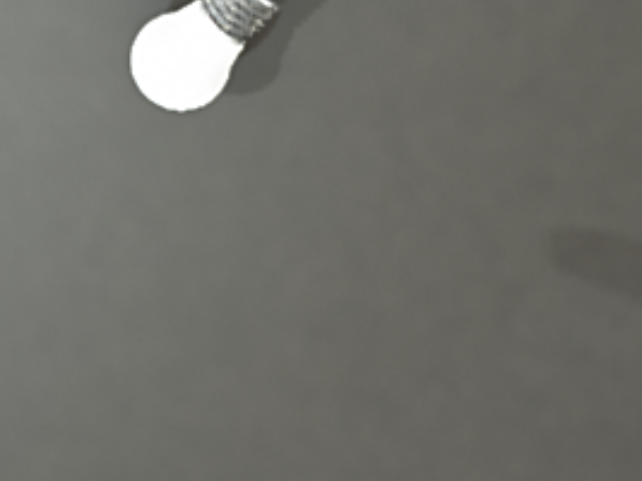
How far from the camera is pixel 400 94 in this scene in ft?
0.773

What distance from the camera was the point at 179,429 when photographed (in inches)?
11.86

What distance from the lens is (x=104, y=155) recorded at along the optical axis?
0.251m

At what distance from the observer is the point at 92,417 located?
301mm

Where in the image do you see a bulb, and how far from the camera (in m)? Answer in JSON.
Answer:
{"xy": [203, 39], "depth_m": 0.213}
